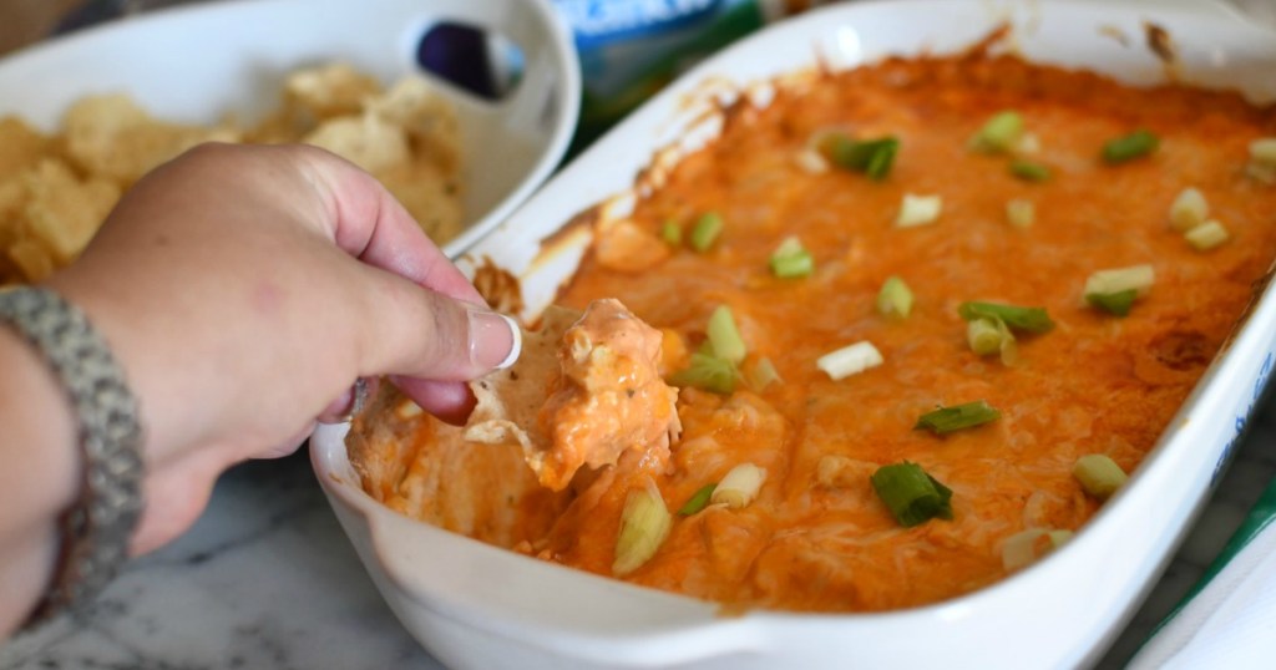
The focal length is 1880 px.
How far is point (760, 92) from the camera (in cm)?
65.2
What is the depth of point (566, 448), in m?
0.453
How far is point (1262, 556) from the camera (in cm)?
45.8
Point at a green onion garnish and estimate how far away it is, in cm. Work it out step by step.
Location: (1008, 315)
Opposite edges: (957, 308), (1053, 323)
Size in pixels = √((1053 - 957)² + (323 - 308)²) = 97 px
True size ≈ 2.7 cm
Distance from the camera = focal length × true size / size in pixels = 1880 × 2.7 / 97 = 52.3 cm
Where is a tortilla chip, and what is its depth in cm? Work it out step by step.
Location: (580, 395)
Opposite edges: (467, 438), (658, 361)
Size in pixels = √((658 - 467)² + (438 - 361)²) = 206 px
True size ≈ 5.1 cm
Distance from the camera = focal length × true size / size in pixels = 1880 × 5.1 / 206 = 46.5 cm
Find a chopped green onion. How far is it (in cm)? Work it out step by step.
Location: (641, 528)
Opposite edges: (622, 575), (654, 483)
Size in pixels = √((654 - 622)² + (575 - 483)²) = 97 px
True size ≈ 2.4 cm
Distance from the camera = focal length × true size / size in pixels = 1880 × 2.4 / 97 = 46.5 cm
